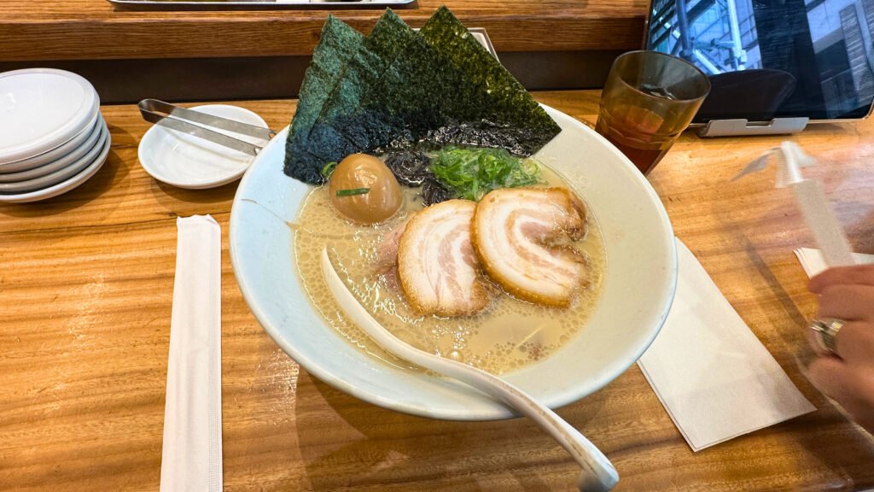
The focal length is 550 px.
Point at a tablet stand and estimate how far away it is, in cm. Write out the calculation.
Position in the image: (753, 127)
Edge pixels: (697, 130), (806, 125)
Span in pixels = sqrt((806 - 697)^2 + (130 - 125)^2) = 109 px
Physical span: about 8.3 cm
Distance from the camera = focal length * physical span / span in pixels = 550 * 8.3 / 109 = 41.9 cm
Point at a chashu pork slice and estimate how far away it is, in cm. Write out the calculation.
Position in the image: (533, 243)
Edge pixels: (495, 190), (573, 300)
Span in pixels = sqrt((573 - 495)^2 + (300 - 190)^2) = 135 px
Physical span: about 6.9 cm
Distance from the camera = focal length * physical span / span in pixels = 550 * 6.9 / 135 = 28.1 cm
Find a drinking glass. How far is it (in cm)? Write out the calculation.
Position in the image: (649, 104)
Edge pixels: (621, 150), (677, 58)
Span in pixels = sqrt((677 - 621)^2 + (150 - 58)^2) = 108 px
Physical span: about 6.7 cm
Distance from the camera = focal length * physical span / span in pixels = 550 * 6.7 / 108 = 34.1 cm
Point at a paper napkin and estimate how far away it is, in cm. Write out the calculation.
Position in the image: (715, 365)
Edge pixels: (677, 241), (750, 431)
Span in pixels = sqrt((750 - 677)^2 + (431 - 241)^2) = 204 px
Physical span: about 10.4 cm
Distance from the camera = focal length * physical span / span in pixels = 550 * 10.4 / 204 = 28.0 cm
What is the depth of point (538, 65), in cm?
45.3
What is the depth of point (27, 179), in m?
0.319
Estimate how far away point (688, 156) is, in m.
0.400
